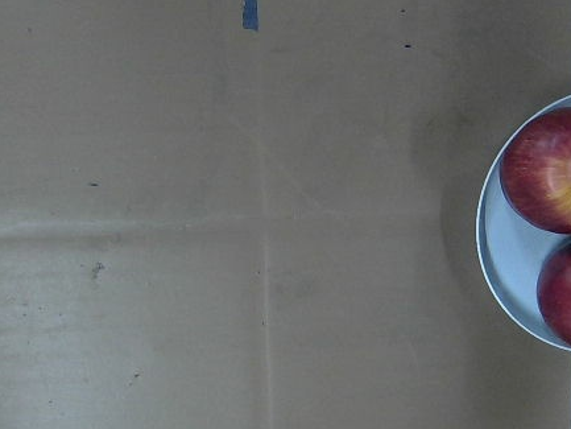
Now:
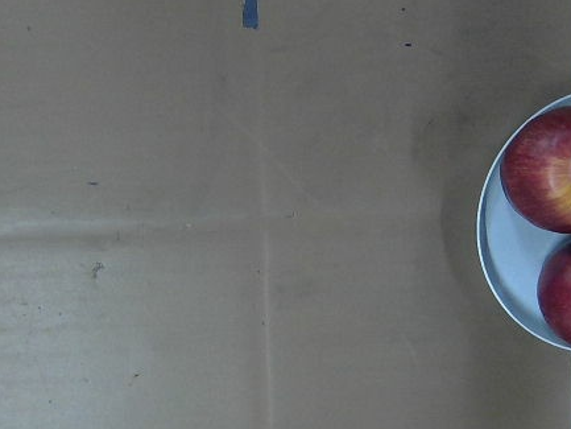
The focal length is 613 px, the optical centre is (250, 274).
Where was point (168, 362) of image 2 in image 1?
[168, 362]
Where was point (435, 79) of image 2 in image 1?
[435, 80]
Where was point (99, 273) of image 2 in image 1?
[99, 274]
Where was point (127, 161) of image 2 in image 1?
[127, 162]
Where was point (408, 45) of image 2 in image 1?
[407, 46]
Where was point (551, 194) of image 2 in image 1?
[551, 195]
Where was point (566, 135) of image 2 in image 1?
[565, 136]
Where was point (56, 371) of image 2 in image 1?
[56, 372]
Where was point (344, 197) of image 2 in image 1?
[344, 198]
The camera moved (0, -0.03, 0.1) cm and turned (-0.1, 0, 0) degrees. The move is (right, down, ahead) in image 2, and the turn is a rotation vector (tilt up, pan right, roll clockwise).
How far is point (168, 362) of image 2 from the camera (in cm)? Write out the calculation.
Same point in image 1: (168, 362)
Lens distortion: small
Corrected for the turn = (168, 362) rotated by (0.1, 0, 0) degrees = (168, 361)
Disparity in y = 361 - 362 = -1 px, too small to triangulate
Depth by eye: about 44.8 cm
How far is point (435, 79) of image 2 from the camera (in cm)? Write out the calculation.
Same point in image 1: (435, 80)
Lens distortion: small
Corrected for the turn = (435, 80) rotated by (0.1, 0, 0) degrees = (435, 79)
Disparity in x = 435 - 435 = 0 px, too small to triangulate
Depth by eye: about 42.4 cm
